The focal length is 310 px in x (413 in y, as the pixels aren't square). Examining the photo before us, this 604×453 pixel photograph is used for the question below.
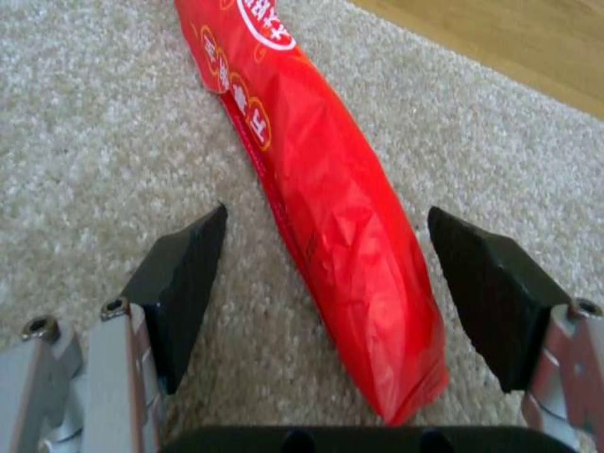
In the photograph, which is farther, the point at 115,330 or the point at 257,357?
the point at 257,357

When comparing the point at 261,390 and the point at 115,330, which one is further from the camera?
the point at 261,390

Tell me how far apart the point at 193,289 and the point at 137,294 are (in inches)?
0.82

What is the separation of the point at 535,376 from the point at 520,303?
15 mm

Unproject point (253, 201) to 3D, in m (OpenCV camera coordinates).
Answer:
(-0.026, -0.010, 0.160)

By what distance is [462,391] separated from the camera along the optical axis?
0.14 meters

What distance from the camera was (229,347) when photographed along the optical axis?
132 mm

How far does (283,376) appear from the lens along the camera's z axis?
13.1 centimetres

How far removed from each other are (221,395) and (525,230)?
0.585ft

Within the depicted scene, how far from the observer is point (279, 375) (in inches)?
5.14

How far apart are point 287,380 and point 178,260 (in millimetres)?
63

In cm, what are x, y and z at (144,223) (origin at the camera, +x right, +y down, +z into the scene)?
(-7.5, -0.1, 14.5)

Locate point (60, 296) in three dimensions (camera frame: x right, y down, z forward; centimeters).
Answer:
(-10.1, 2.2, 12.6)

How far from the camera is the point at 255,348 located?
0.439 ft

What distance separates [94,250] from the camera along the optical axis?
0.13 metres

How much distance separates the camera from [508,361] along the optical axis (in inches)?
3.58

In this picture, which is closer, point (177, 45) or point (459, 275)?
point (459, 275)

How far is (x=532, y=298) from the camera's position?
0.276 ft

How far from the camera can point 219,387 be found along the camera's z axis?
126 millimetres

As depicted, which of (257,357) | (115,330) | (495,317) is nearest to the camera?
(115,330)

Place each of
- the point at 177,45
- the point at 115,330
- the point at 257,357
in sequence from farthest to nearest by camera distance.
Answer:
the point at 177,45, the point at 257,357, the point at 115,330

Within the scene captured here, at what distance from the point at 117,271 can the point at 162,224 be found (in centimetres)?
2.4
